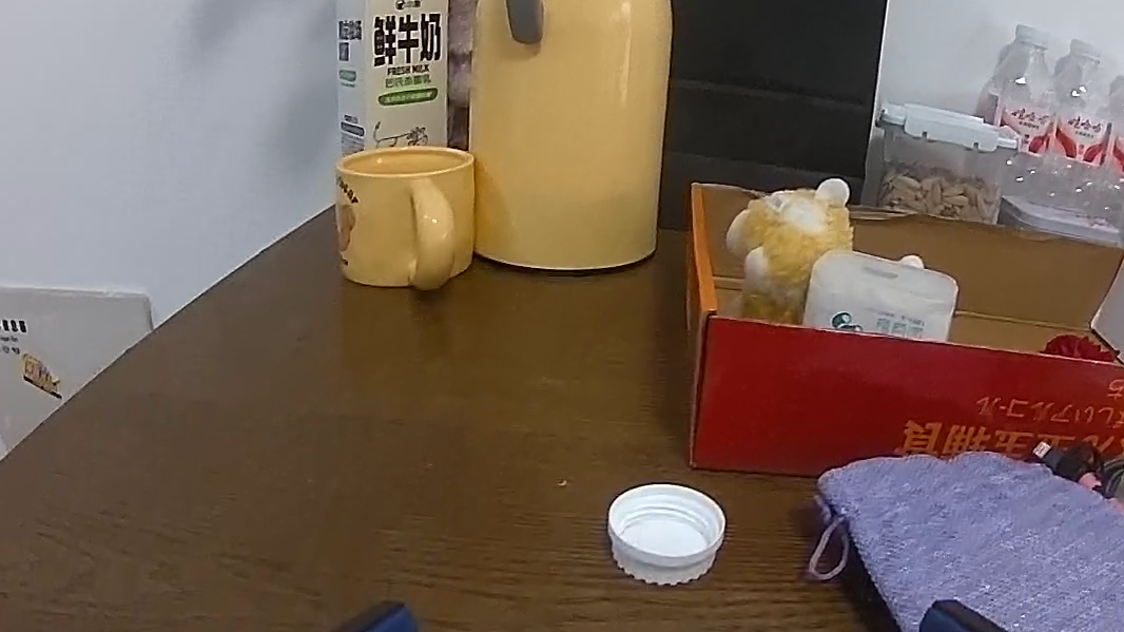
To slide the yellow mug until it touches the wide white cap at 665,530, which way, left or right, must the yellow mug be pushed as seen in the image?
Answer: Right.
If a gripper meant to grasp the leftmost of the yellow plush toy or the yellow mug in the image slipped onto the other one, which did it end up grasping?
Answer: The yellow plush toy.
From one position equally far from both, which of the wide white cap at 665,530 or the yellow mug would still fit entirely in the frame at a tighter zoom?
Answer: The wide white cap.
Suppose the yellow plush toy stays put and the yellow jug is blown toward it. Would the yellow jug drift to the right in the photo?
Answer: Yes.
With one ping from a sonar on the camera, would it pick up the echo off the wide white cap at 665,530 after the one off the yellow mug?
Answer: No.
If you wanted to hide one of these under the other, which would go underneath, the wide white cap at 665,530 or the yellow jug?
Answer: The wide white cap.
